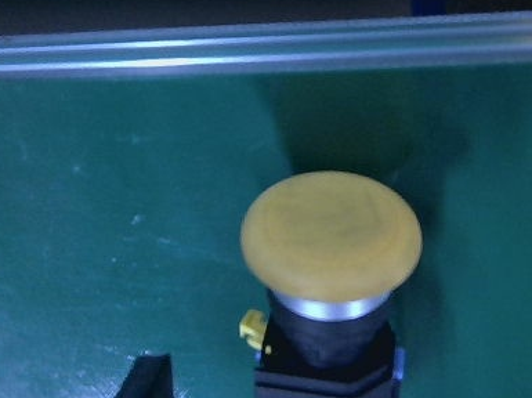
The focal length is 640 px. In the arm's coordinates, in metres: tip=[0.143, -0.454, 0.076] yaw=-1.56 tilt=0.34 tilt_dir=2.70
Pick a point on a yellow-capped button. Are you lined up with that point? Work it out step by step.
Yellow-capped button: pixel (330, 237)
Where the gripper would land: (363, 365)
Offset right in the picture ≈ -0.006 m
Offset up in the picture ≈ 0.045 m
Picture right, in the arm's axes = (cos(yaw), sin(yaw)) = (cos(-1.56), sin(-1.56)) = (0.011, -1.000)
Picture up, in the arm's axes = (-sin(yaw), cos(yaw)) = (1.000, 0.011)
Move = offset right × picture right + offset up × picture up = -0.006 × (0.011, -1.000) + 0.045 × (1.000, 0.011) = (0.045, 0.006) m
Goal = tip + move = (0.143, -0.454) + (0.045, 0.006) = (0.188, -0.448) m
Distance to move = √(0.045² + 0.006²) = 0.045 m
Lined up (within 0.02 m)? 0.045 ≥ 0.02, so no
